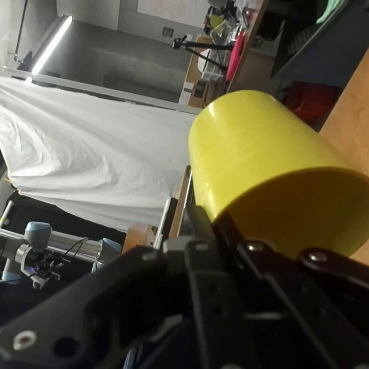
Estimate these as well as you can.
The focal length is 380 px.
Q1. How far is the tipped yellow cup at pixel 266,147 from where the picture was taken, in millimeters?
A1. About 159 millimeters.

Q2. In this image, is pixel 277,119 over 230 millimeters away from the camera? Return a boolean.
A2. False

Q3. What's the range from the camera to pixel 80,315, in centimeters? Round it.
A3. That's 9 centimeters.

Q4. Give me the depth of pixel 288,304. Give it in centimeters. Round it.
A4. Its depth is about 10 centimeters.

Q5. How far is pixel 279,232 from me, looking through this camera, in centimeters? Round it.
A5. 21 centimeters from the camera.

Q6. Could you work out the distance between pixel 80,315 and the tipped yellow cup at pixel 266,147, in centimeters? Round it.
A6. Close to 10 centimeters.

